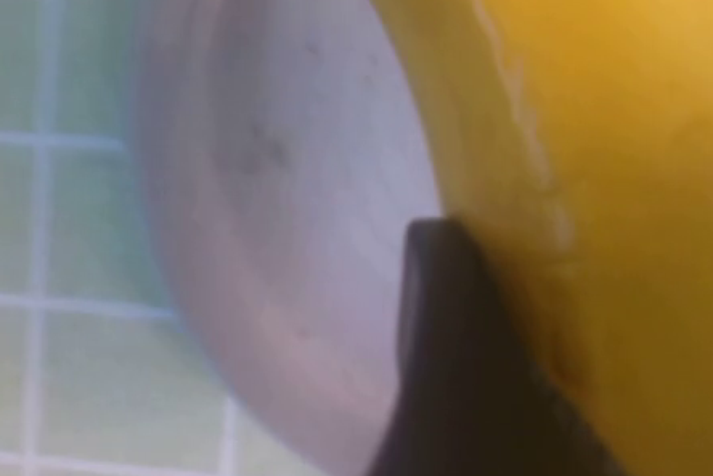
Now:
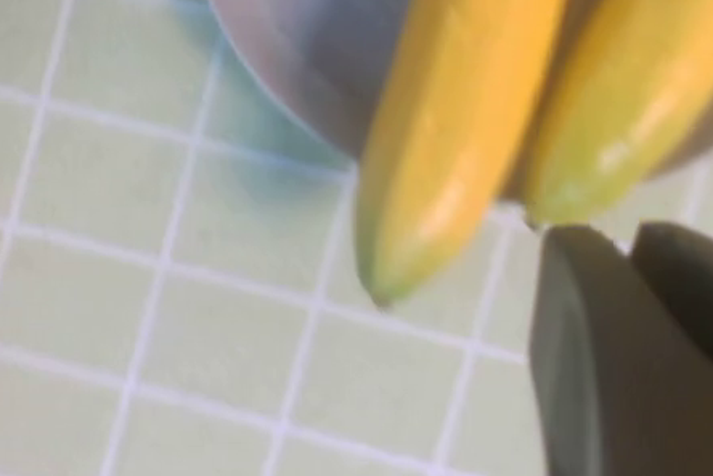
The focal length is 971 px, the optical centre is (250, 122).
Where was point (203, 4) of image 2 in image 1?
[202, 311]
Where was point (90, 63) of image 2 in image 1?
[80, 401]
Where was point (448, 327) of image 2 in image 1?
out of view
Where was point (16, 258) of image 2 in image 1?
out of view
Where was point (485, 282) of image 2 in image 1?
out of view
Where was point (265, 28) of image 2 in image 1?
[283, 349]
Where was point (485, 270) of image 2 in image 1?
out of view
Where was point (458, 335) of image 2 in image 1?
out of view
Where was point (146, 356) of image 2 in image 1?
out of view
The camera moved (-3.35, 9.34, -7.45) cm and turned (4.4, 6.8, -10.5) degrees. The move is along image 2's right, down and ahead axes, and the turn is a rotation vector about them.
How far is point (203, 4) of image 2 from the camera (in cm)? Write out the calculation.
Match in image 1: (202, 311)
Lens distortion: small
Corrected for the turn = (202, 311) rotated by (-4.4, -6.8, 10.5) degrees = (42, 370)
Disparity in y = 370 - 4 = 366 px
Pixels from centre = 370 - 122 = 248 px
Depth = (focal length * move down - pixels from centre * move ahead) / disparity = (971 * 9.34 - 248 * (-7.45)) / 366 = (9069.14 - (-1847.6)) / 366 = 10916.74 / 366 = 29.8 cm
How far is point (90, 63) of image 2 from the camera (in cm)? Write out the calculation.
Match in image 1: (80, 401)
Lens distortion: small
Corrected for the turn = (80, 401) rotated by (-4.4, -6.8, 10.5) degrees = (-106, 445)
Disparity in y = 445 - 63 = 382 px
Pixels from centre = 445 - 122 = 323 px
Depth = (focal length * move down - pixels from centre * move ahead) / disparity = (971 * 9.34 - 323 * (-7.45)) / 382 = (9069.14 - (-2406.35)) / 382 = 11475.49 / 382 = 30.0 cm
